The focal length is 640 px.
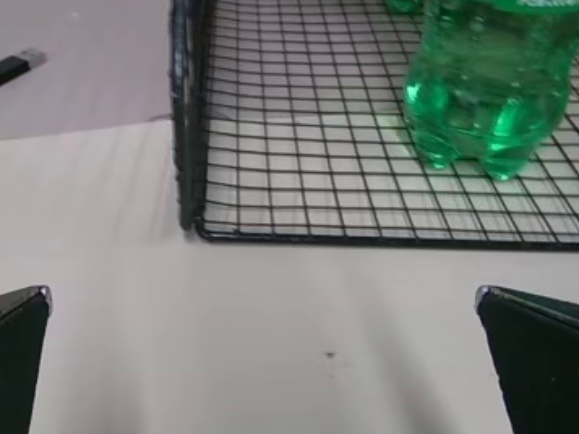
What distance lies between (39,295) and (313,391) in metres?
0.113

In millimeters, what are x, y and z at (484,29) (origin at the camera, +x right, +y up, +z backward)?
(64, 62, -229)

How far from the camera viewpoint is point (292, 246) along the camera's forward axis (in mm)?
239

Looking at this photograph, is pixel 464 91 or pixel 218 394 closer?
pixel 218 394

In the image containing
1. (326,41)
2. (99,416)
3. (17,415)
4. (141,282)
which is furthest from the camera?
(326,41)

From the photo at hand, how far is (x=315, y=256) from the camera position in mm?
236

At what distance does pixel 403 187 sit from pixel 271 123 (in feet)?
0.228

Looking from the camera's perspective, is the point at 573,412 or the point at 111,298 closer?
the point at 573,412

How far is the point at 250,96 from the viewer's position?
0.315 m

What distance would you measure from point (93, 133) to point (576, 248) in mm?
202

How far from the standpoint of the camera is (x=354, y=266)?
233 mm

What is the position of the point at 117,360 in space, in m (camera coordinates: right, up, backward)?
(-0.053, -0.044, -0.189)

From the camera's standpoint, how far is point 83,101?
298 mm

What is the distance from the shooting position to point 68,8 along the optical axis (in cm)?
38.2

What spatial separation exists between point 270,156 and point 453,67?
0.262ft

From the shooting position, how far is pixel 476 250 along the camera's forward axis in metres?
0.244

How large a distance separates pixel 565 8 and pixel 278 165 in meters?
0.115

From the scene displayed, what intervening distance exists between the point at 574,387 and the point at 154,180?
0.676 feet

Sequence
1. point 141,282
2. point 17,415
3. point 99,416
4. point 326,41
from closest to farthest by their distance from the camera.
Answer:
point 17,415
point 99,416
point 141,282
point 326,41

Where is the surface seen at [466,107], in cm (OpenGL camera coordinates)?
(6.3, 3.9, -24.7)

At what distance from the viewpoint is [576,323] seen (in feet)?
0.274

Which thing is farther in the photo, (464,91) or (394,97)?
(394,97)

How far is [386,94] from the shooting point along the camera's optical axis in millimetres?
322
